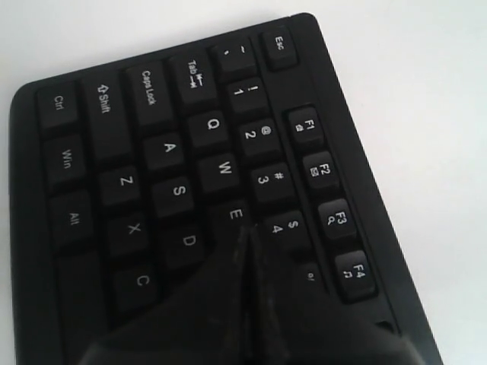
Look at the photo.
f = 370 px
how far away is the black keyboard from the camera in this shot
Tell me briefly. Estimated at 14.6 centimetres.
